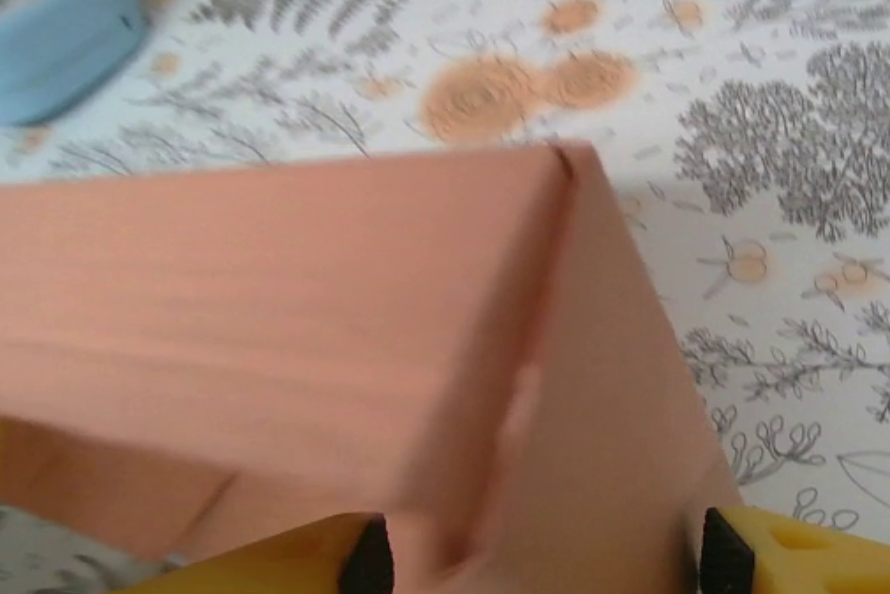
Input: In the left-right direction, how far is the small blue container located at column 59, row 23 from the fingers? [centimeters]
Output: left by 19.4cm
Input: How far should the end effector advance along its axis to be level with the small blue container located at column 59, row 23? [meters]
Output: approximately 0.226m
